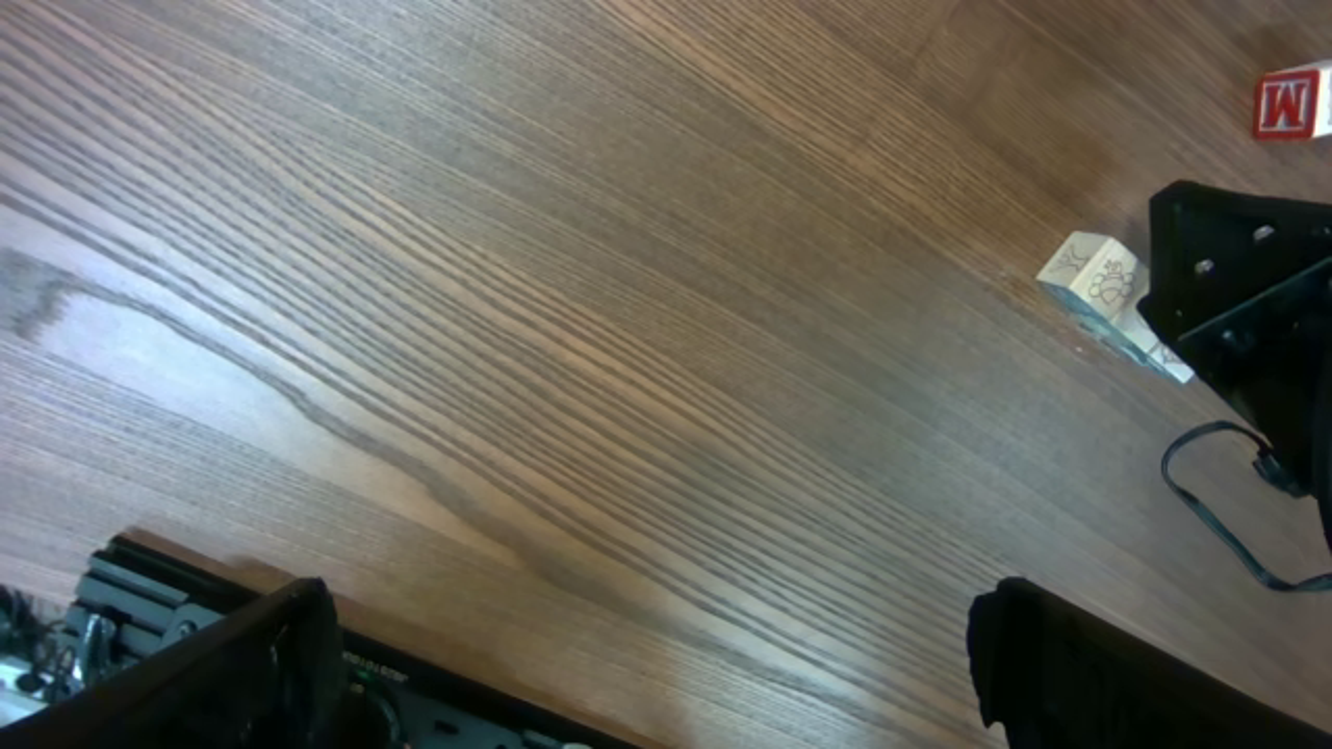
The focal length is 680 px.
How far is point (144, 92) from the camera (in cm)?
29.1
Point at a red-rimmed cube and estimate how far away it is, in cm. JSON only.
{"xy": [1293, 115], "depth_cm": 31.5}
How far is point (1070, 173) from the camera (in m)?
0.34
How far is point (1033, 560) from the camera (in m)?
0.40
